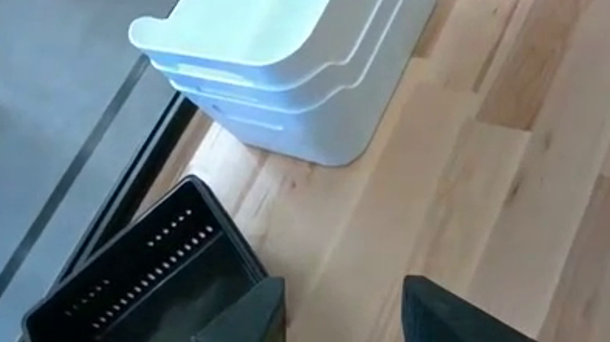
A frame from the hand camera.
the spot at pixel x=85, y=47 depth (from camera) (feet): 8
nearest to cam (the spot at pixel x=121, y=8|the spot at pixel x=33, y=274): spot at pixel x=33, y=274
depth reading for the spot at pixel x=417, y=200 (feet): 1
